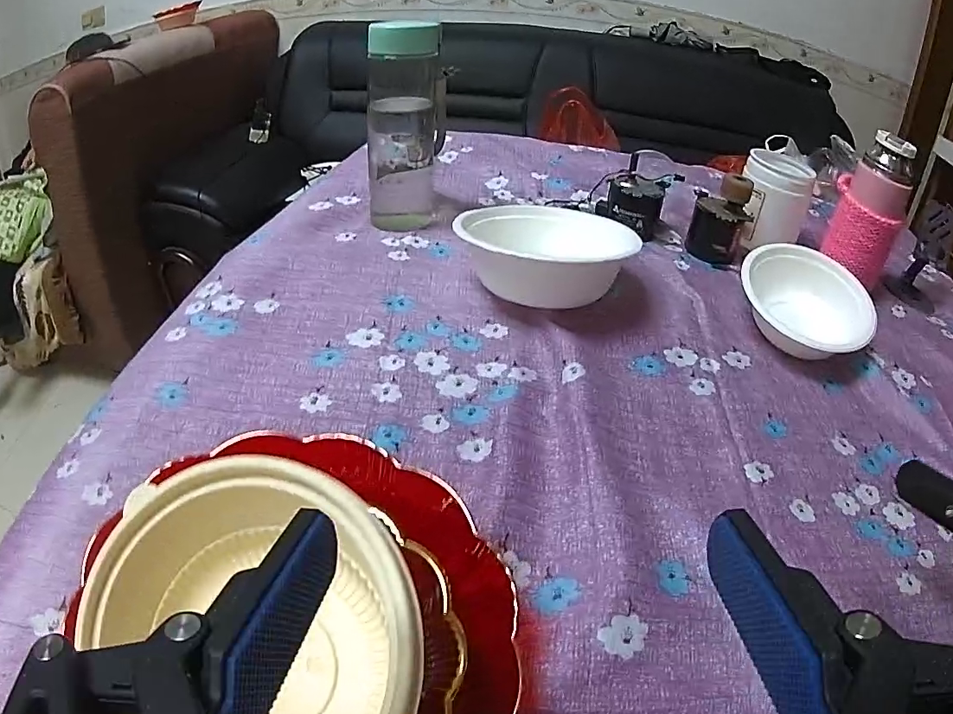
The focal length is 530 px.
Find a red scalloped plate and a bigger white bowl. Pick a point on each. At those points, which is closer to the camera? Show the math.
Red scalloped plate: at (425, 509), depth ≈ 23.4 cm
Bigger white bowl: at (550, 270), depth ≈ 36.6 cm
Comparison: 23.4 < 36.6
Answer: red scalloped plate
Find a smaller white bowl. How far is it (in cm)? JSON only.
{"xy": [809, 302], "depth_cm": 44.8}
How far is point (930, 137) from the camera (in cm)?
122.1
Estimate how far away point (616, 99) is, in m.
1.39
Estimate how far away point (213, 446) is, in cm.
28.7
